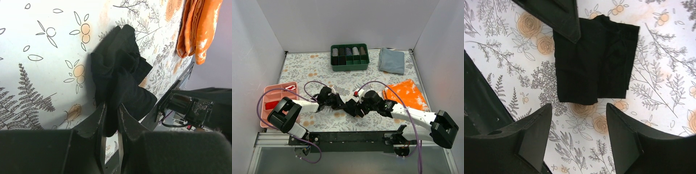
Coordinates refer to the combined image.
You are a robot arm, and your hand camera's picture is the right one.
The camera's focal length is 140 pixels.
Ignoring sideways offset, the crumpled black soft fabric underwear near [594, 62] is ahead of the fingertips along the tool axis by 2 inches.
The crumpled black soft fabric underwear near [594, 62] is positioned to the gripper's right.
